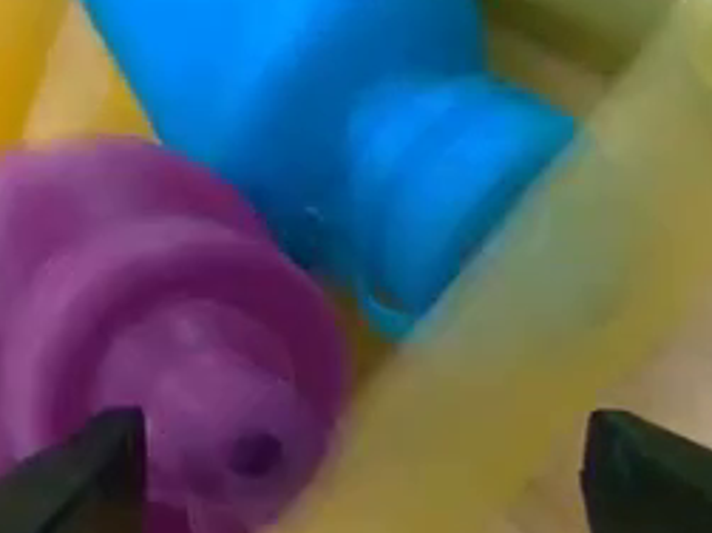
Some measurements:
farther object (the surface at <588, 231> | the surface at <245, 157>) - The surface at <245, 157>.
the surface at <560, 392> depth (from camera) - 18 cm.
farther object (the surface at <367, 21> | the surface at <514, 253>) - The surface at <367, 21>.
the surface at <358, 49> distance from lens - 19 cm.
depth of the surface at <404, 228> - 17 cm.
